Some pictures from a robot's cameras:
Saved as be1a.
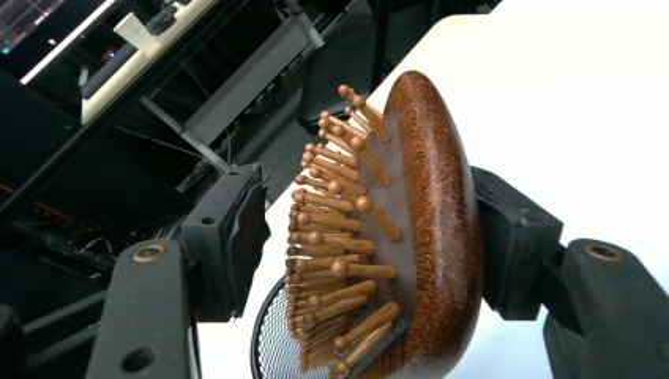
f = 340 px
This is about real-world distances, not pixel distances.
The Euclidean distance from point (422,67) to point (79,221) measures 1.784 metres.
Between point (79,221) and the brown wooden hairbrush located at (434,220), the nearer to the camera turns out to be the brown wooden hairbrush located at (434,220).
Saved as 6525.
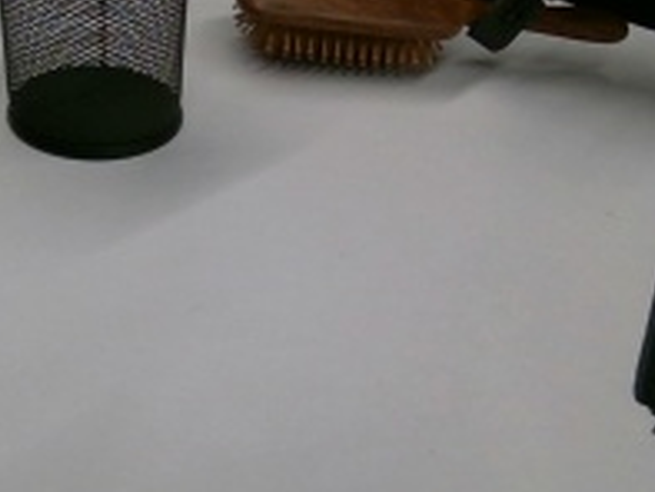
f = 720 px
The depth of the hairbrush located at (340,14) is 0.395 metres.
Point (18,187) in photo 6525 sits 0.288 metres from the camera.
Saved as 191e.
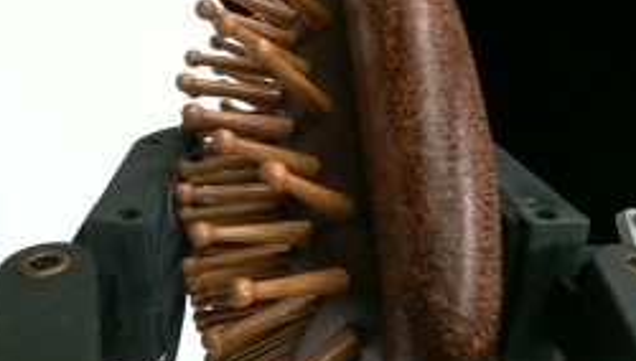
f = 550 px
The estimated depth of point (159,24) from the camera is 0.458 metres.
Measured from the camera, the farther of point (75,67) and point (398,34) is point (75,67).
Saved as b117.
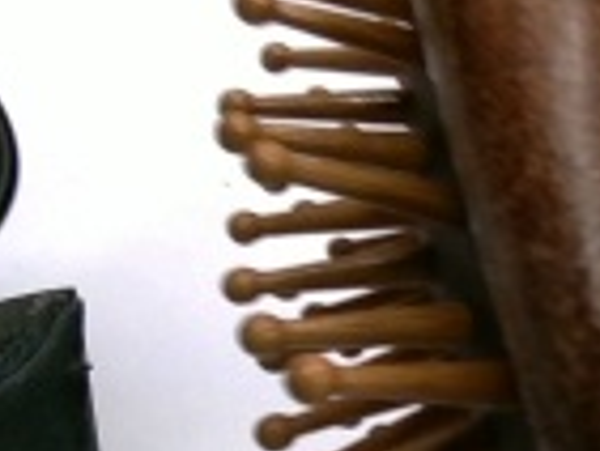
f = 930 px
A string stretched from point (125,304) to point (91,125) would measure 0.084 metres.
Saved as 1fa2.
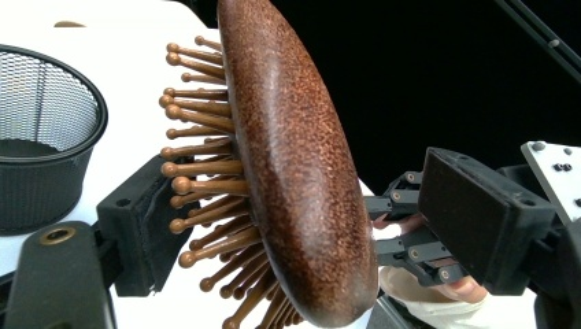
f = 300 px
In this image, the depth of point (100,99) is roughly 0.203 metres.
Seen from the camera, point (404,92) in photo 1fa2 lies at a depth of 1.075 metres.
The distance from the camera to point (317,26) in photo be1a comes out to 2.098 metres.
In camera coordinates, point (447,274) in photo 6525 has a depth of 0.292 metres.
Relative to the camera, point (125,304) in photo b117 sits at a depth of 0.337 metres.
